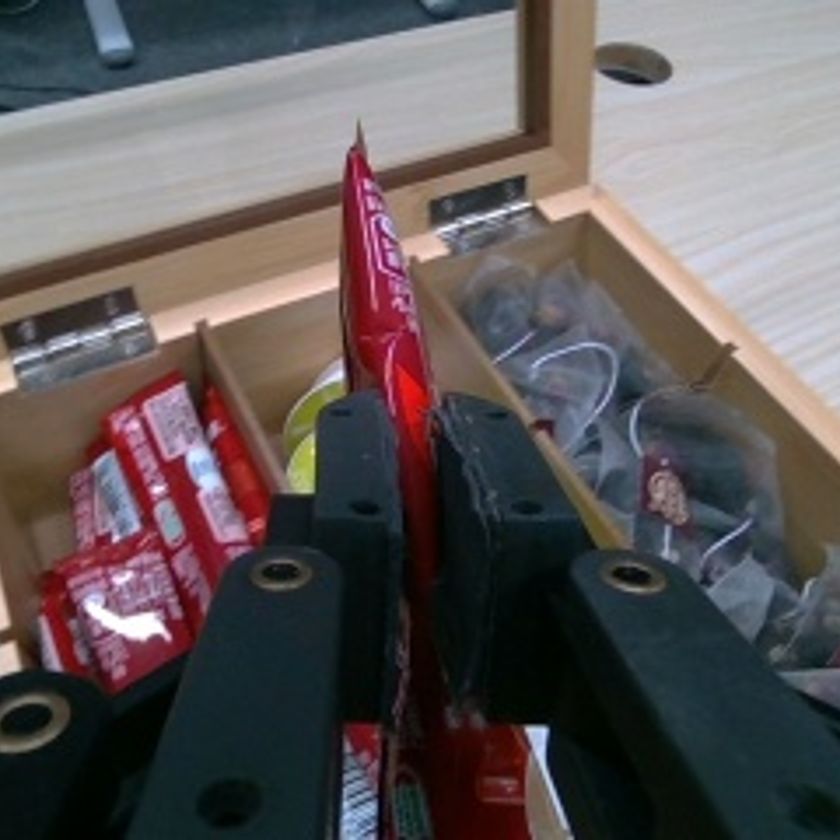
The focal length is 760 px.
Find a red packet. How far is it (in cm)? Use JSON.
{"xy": [117, 575], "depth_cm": 17.9}
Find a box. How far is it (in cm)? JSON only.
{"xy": [229, 271], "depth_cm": 22.9}
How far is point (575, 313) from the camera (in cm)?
24.4
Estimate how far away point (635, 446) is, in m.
0.221
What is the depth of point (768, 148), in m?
0.415
